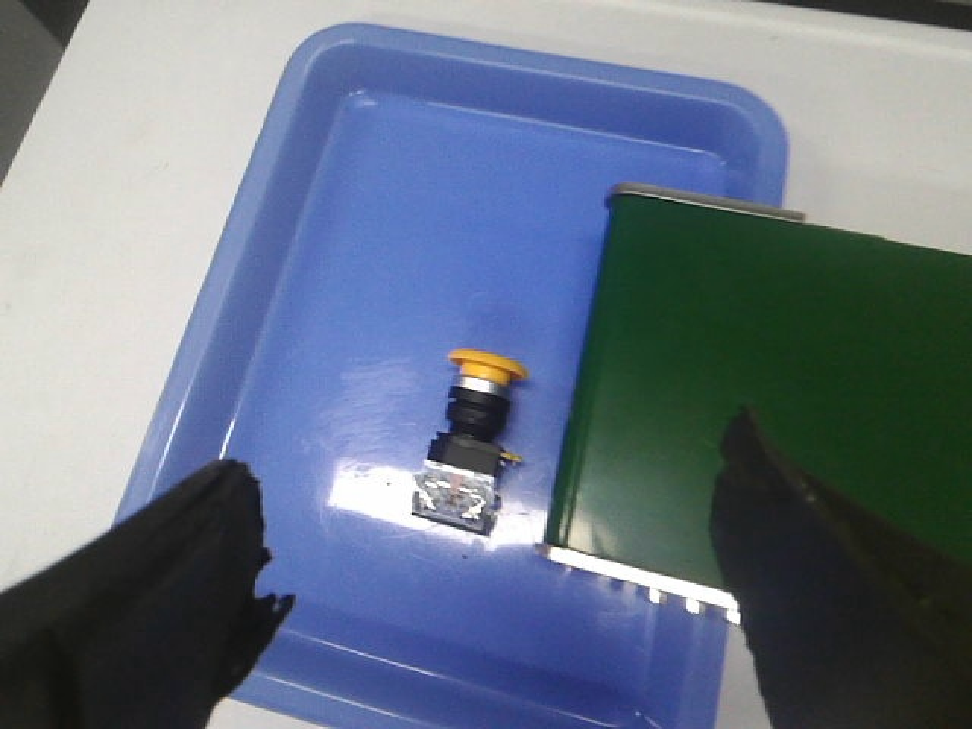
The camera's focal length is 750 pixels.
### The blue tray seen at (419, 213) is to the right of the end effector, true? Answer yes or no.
no

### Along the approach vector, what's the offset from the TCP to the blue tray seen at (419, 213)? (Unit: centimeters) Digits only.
30.7

